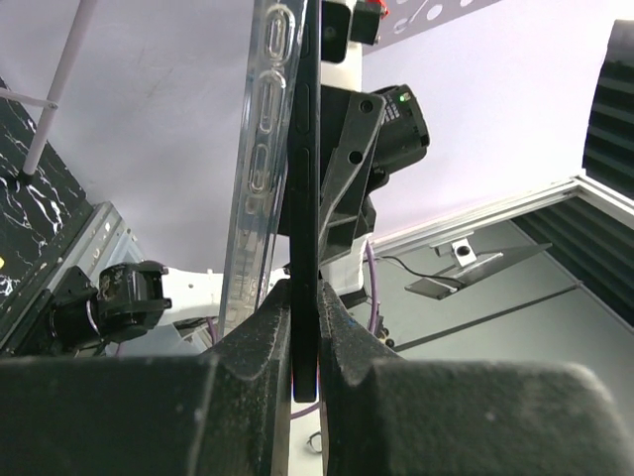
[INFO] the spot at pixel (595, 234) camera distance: 279cm.
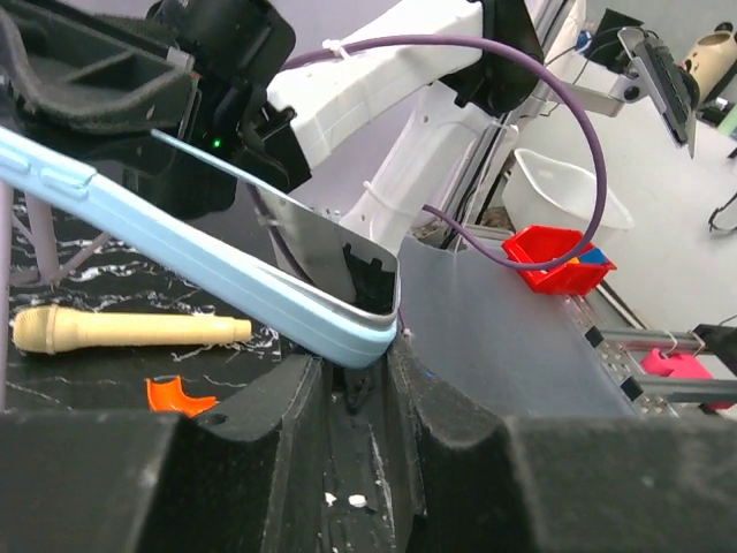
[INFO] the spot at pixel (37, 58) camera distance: 17cm.
